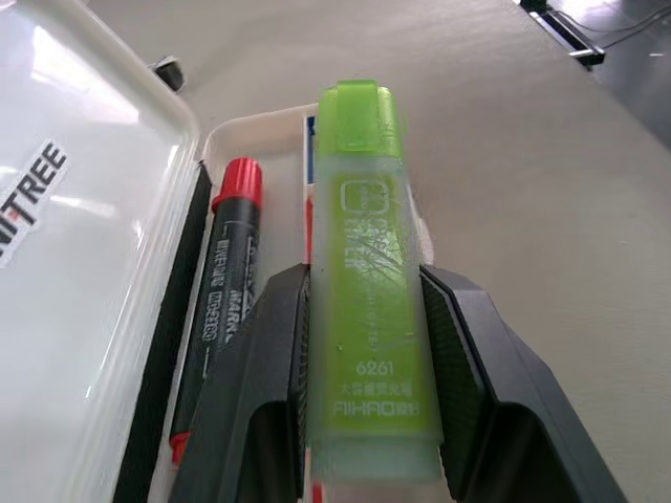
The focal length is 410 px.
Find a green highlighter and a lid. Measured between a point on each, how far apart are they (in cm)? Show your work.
Green highlighter: pixel (373, 416), depth: about 7.3 cm
Lid: pixel (358, 110), depth: about 12.0 cm
Difference in the image plane: about 7.1 cm
Depth difference = 12.0 - 7.3 = 4.7 cm
Total distance = sqrt(difference in the image plane^2 + depth difference^2) = sqrt(7.1^2 + 4.7^2) = 8.5 cm
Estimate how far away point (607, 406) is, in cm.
10.9
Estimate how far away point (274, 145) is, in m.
0.21
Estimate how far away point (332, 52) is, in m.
0.30
